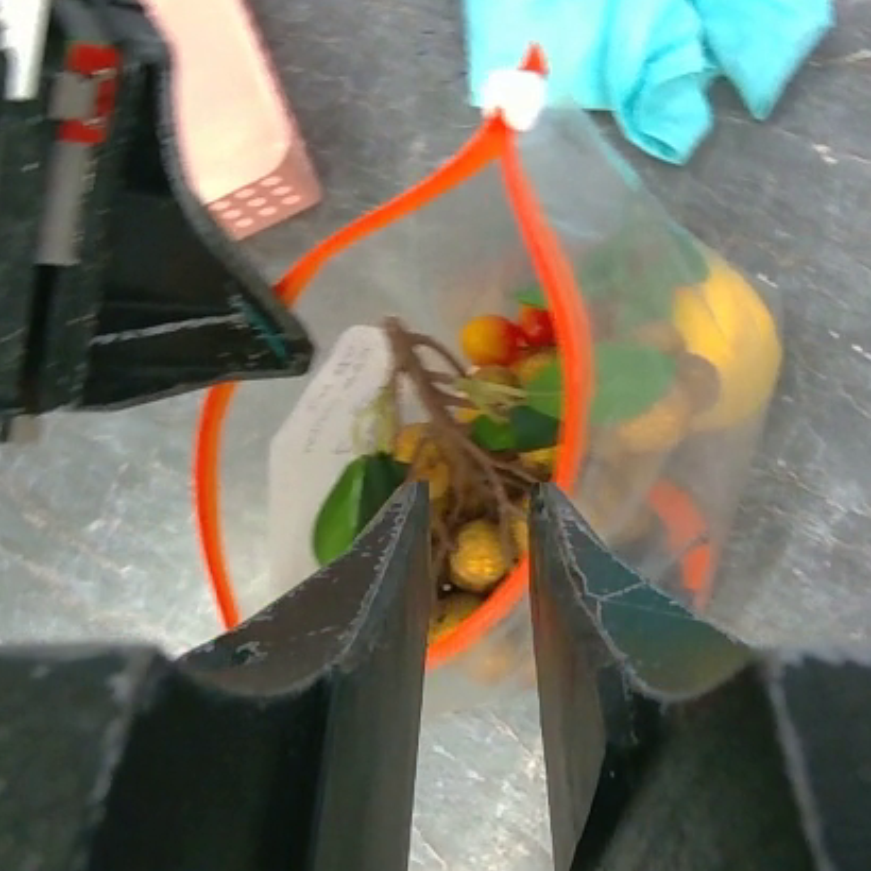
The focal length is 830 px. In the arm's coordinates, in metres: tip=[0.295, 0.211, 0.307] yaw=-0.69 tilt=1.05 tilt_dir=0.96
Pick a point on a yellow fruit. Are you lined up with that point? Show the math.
Yellow fruit: at (476, 568)
Where the gripper would land if lowered straight down: (557, 517)
Offset right in the picture ≈ -0.020 m
Offset up in the picture ≈ -0.019 m
Picture right, in the arm's axes = (cos(yaw), sin(yaw)) = (cos(-0.69), sin(-0.69)) = (0.771, -0.637)
Picture up, in the arm's axes = (-sin(yaw), cos(yaw)) = (0.637, 0.771)
Move = offset right × picture right + offset up × picture up = -0.020 × (0.771, -0.637) + (-0.019) × (0.637, 0.771) = (-0.028, -0.002) m
New position = tip + move = (0.295, 0.211) + (-0.028, -0.002) = (0.267, 0.209) m
Length of the move = √((-0.028)² + (-0.002)²) = 0.028 m
Lined up (within 0.02 m)? 0.028 ≥ 0.02, so no
